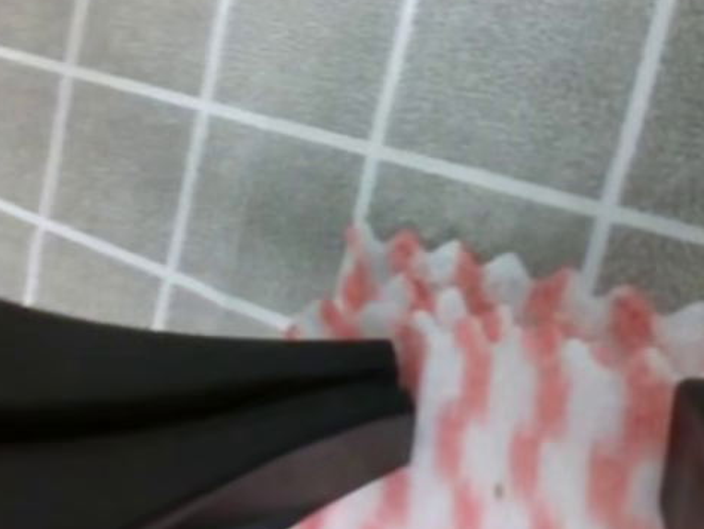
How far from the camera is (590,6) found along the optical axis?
14.7cm

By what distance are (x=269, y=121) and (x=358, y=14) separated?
2.9 cm

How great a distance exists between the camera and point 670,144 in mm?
139

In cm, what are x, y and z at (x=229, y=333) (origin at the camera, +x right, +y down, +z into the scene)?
(-2.6, 1.5, 19.5)

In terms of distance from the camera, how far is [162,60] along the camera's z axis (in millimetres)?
208

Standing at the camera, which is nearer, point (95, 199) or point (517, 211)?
point (517, 211)

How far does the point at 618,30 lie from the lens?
0.14 metres

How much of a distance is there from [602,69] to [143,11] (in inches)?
4.48

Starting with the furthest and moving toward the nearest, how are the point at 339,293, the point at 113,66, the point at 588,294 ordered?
the point at 113,66 → the point at 339,293 → the point at 588,294

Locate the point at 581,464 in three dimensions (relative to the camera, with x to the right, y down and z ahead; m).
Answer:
(0.036, 0.031, 0.141)

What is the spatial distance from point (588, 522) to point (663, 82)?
69mm

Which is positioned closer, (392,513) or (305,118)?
(392,513)

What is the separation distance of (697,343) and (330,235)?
0.07m

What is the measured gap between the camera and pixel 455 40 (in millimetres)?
162

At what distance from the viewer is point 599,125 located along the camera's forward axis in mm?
146

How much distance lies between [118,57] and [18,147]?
4.3cm

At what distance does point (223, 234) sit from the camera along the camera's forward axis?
19.6cm

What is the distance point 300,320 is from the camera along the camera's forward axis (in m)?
0.18

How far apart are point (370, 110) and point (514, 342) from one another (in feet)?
0.18

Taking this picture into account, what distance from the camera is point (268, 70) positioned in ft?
0.62

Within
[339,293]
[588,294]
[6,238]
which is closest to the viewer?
[588,294]

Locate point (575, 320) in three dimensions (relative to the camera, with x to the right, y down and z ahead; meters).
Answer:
(0.036, 0.009, 0.146)

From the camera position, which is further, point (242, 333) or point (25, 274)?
point (25, 274)
